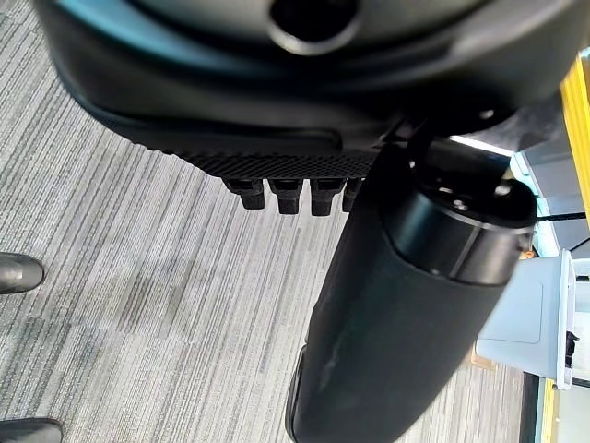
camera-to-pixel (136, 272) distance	22 inches.
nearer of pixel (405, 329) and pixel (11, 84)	Pixel (405, 329).
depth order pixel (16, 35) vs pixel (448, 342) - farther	Pixel (16, 35).
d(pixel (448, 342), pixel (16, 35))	31 inches.
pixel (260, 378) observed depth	29 inches.
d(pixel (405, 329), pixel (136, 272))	25 inches.
